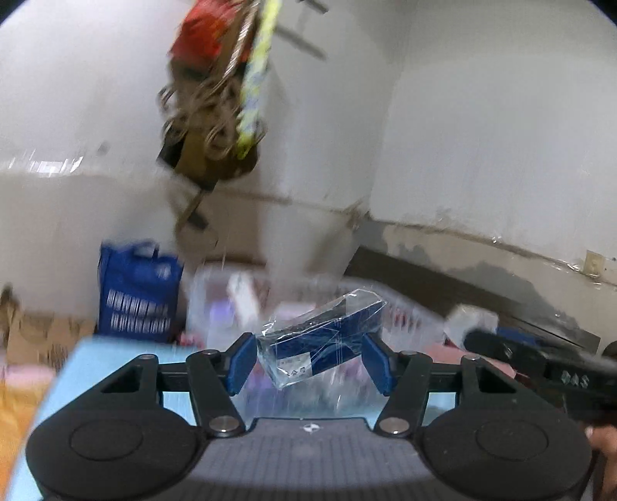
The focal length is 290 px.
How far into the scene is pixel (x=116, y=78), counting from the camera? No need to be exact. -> Approximately 57 centimeters.
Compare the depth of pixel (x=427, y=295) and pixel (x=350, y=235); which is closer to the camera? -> Pixel (x=427, y=295).
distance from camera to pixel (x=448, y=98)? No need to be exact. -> Approximately 106 centimeters.
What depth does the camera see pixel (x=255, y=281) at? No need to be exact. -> Approximately 39 centimeters.
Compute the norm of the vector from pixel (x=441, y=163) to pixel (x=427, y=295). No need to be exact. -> Approximately 59 centimeters.
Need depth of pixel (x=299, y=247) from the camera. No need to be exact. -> Approximately 122 centimeters.
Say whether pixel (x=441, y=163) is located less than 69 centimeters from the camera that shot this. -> No.
